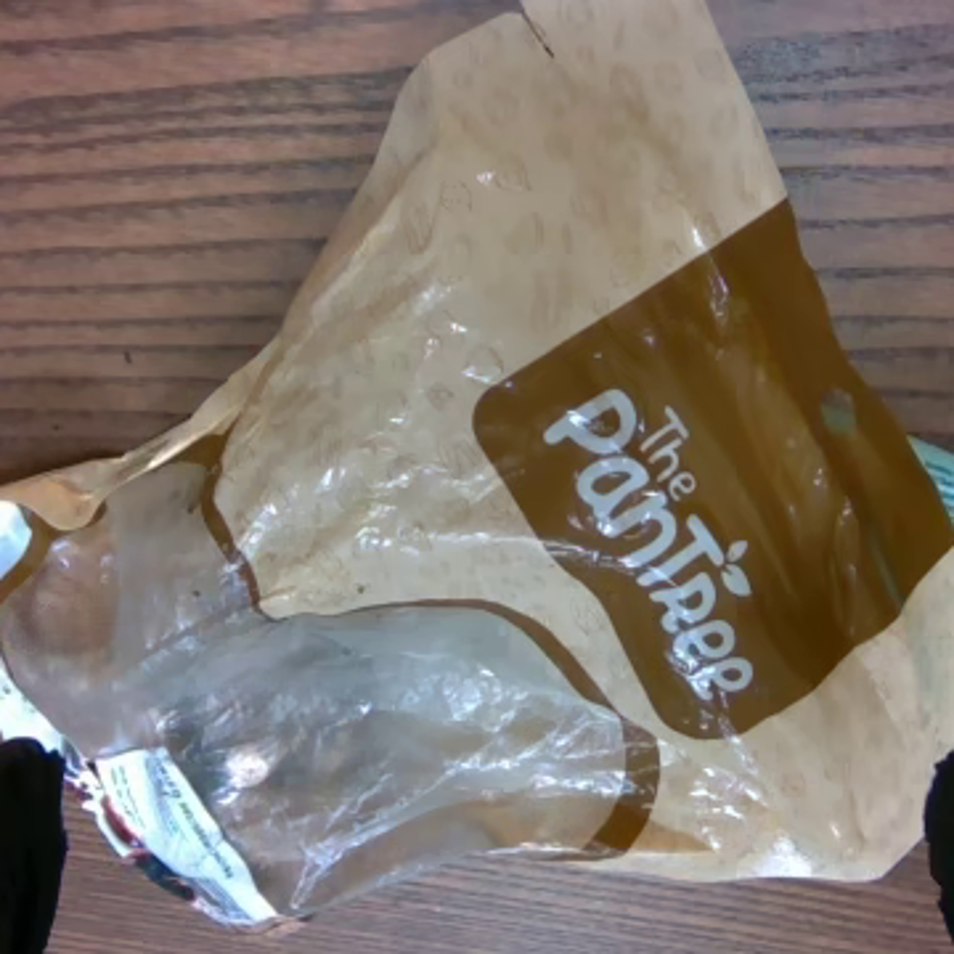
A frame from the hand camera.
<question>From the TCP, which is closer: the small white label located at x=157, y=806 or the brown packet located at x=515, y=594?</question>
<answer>Should be the brown packet.</answer>
